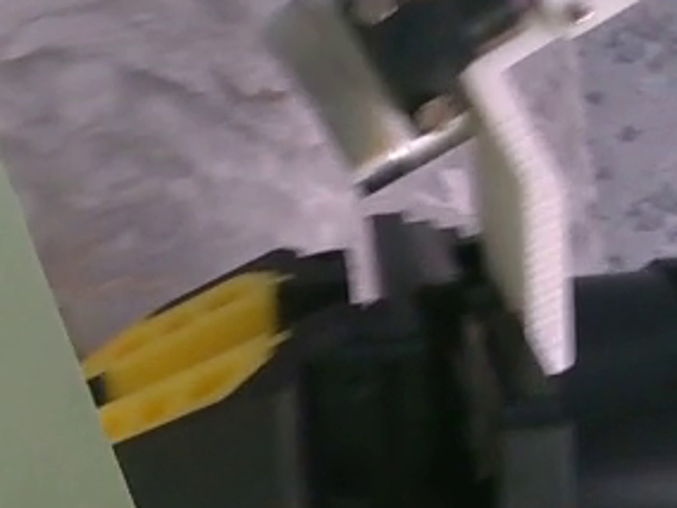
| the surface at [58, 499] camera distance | 0.09m. |
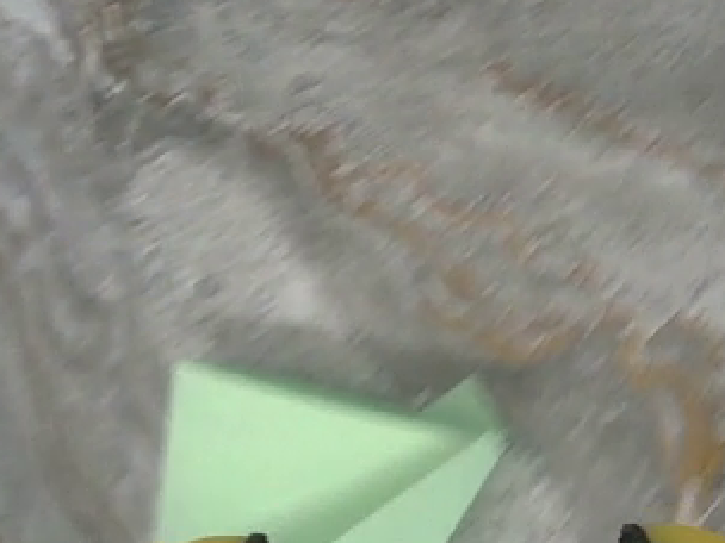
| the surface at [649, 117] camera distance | 0.18m. |
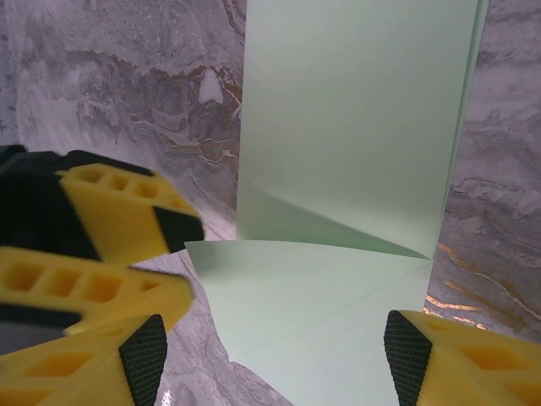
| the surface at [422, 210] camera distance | 0.11m. |
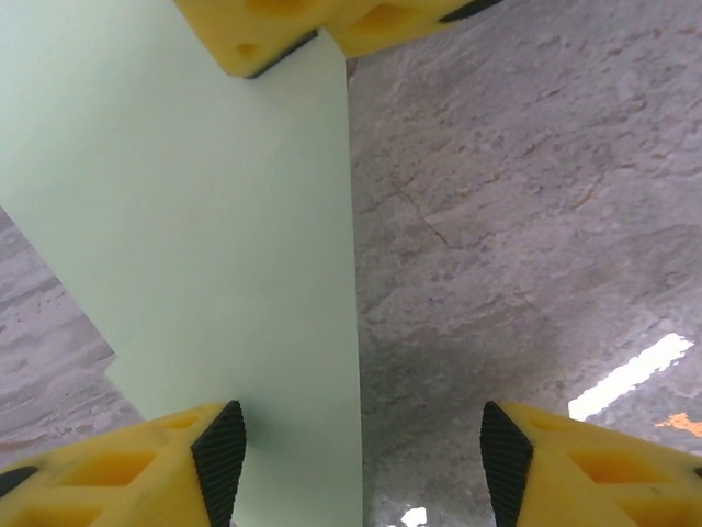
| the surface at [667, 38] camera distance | 0.10m. |
